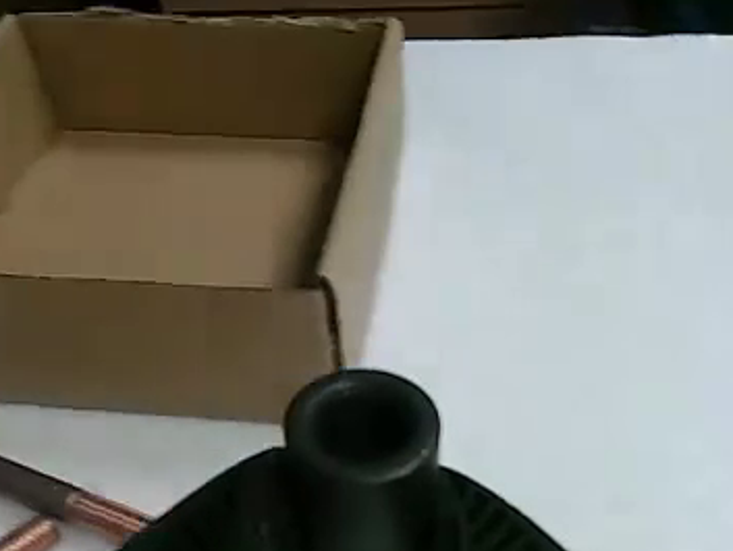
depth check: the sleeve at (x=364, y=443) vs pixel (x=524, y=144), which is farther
Pixel (x=524, y=144)
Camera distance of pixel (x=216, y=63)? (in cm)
~36.8 cm
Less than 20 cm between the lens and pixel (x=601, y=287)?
No
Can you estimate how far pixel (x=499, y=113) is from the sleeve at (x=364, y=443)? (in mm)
~293 mm
